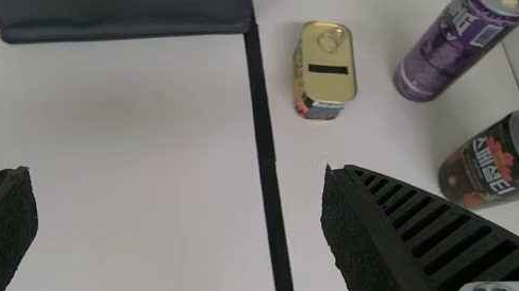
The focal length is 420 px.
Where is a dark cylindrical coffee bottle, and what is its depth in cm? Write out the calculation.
Pixel: (490, 164)
Endpoints: (487, 128), (511, 199)
Span in pixels = √((511 − 487)² + (199 − 128)²) = 75 px
Physical span ≈ 6.7 cm
Depth = focal length × physical span / span in pixels = 420 × 6.7 / 75 = 37.5 cm
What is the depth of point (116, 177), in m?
0.436
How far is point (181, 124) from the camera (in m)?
0.460
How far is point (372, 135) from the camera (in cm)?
46.4
